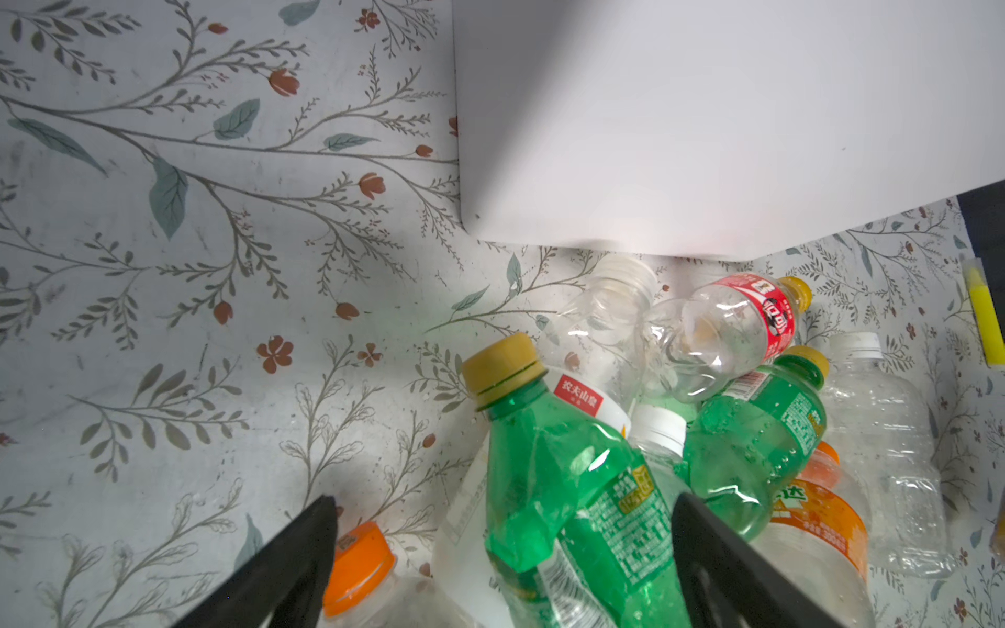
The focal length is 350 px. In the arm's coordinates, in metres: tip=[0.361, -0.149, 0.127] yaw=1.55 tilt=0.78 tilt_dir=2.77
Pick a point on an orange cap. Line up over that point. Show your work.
Orange cap: pixel (364, 559)
Where the gripper would land: (433, 464)
Error right in the picture: about -0.032 m
Error up in the picture: about -0.029 m
Picture right, in the arm's axes = (cos(yaw), sin(yaw)) = (cos(1.55), sin(1.55)) = (0.021, 1.000)
Picture up, in the arm's axes = (-sin(yaw), cos(yaw)) = (-1.000, 0.021)
Move = error right * picture right + error up * picture up = -0.032 * (0.021, 1.000) + (-0.029) * (-1.000, 0.021) = (0.028, -0.033) m
Goal = tip + move = (0.361, -0.149) + (0.028, -0.033) = (0.389, -0.182) m
Distance to move = sqrt(0.028^2 + (-0.033)^2) = 0.043 m
Lined up already (within 0.02 m)? 0.043 >= 0.02, so no
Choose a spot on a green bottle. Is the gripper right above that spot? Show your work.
Green bottle: pixel (577, 544)
Where the gripper would land: (433, 464)
Error right in the picture: about 0.037 m
Error up in the picture: about -0.016 m
Picture right, in the arm's axes = (cos(yaw), sin(yaw)) = (cos(1.55), sin(1.55)) = (0.021, 1.000)
Picture up, in the arm's axes = (-sin(yaw), cos(yaw)) = (-1.000, 0.021)
Move = error right * picture right + error up * picture up = 0.037 * (0.021, 1.000) + (-0.016) * (-1.000, 0.021) = (0.017, 0.037) m
Goal = tip + move = (0.361, -0.149) + (0.017, 0.037) = (0.378, -0.112) m
Distance to move = sqrt(0.017^2 + 0.037^2) = 0.041 m
Lined up (within 0.02 m)? 0.041 >= 0.02, so no
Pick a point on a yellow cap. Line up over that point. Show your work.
Yellow cap: pixel (504, 367)
Where the gripper would land: (433, 464)
Error right in the picture: about 0.010 m
Error up in the picture: about 0.040 m
Picture right, in the arm's axes = (cos(yaw), sin(yaw)) = (cos(1.55), sin(1.55)) = (0.021, 1.000)
Picture up, in the arm's axes = (-sin(yaw), cos(yaw)) = (-1.000, 0.021)
Move = error right * picture right + error up * picture up = 0.010 * (0.021, 1.000) + 0.040 * (-1.000, 0.021) = (-0.040, 0.011) m
Goal = tip + move = (0.361, -0.149) + (-0.040, 0.011) = (0.321, -0.138) m
Distance to move = sqrt((-0.040)^2 + 0.011^2) = 0.041 m
Lined up already (within 0.02 m)? 0.041 >= 0.02, so no
